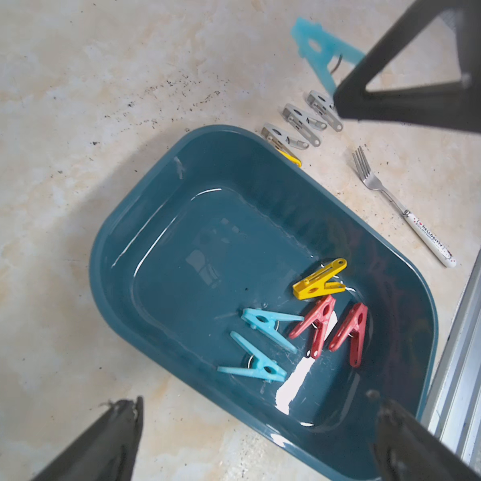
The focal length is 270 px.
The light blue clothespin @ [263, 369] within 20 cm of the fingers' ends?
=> yes
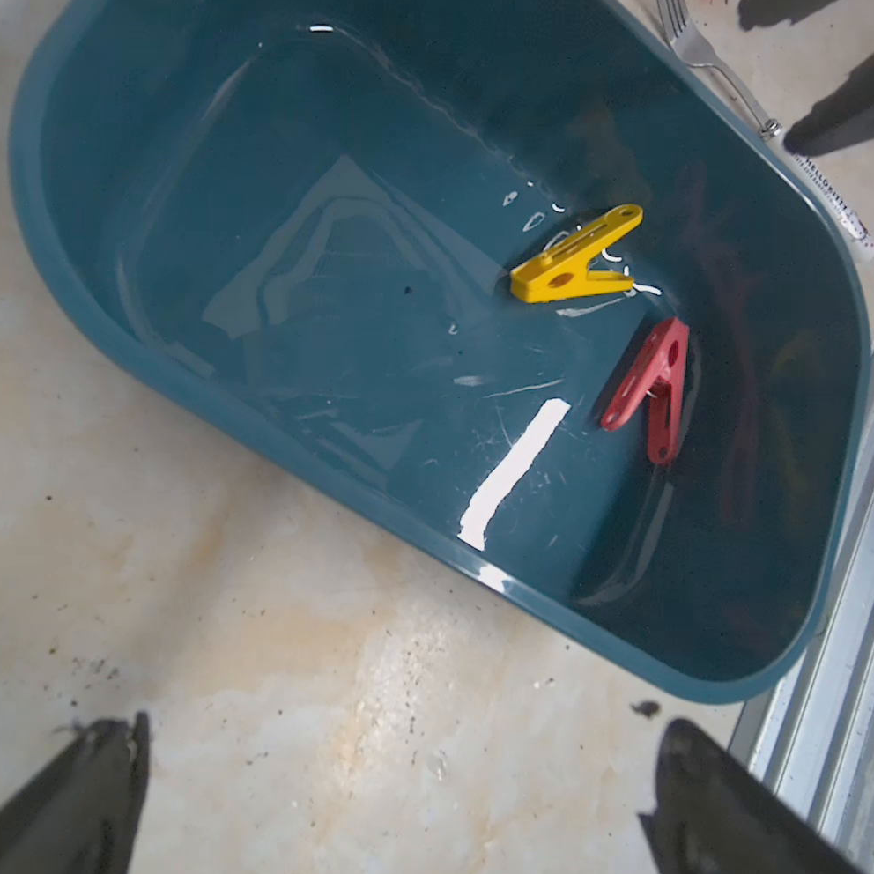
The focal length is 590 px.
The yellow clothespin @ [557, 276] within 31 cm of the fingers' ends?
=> yes
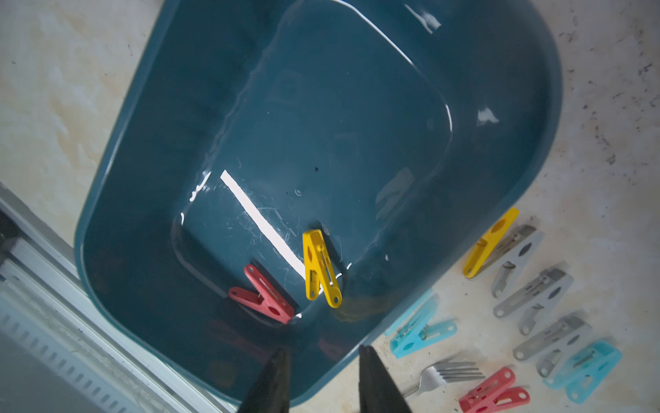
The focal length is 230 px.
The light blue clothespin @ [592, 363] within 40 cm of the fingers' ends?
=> yes
